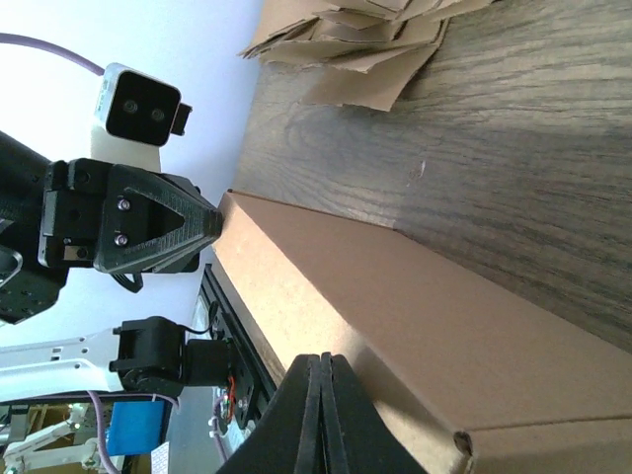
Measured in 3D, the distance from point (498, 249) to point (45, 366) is 0.479m.
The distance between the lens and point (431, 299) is 0.140m.
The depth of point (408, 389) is 0.078m.
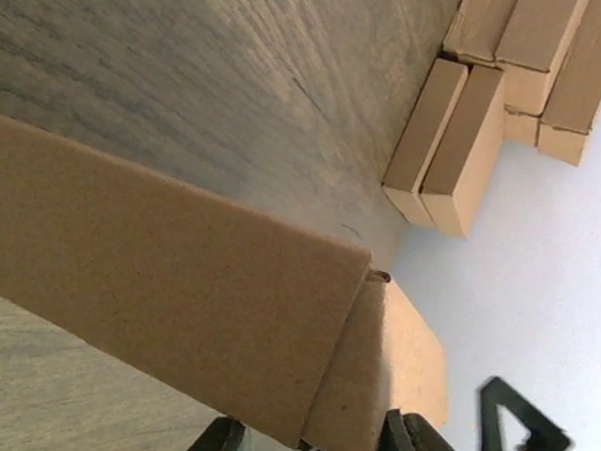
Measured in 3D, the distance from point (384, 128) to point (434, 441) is 0.437m.
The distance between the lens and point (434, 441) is 0.079m.
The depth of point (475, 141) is 0.539m.
